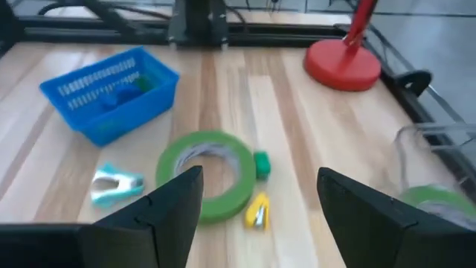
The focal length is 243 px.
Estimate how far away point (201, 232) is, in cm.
26.7
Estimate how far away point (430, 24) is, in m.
2.796
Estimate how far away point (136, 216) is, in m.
0.062
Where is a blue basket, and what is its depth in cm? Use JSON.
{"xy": [112, 92], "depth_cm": 39.1}
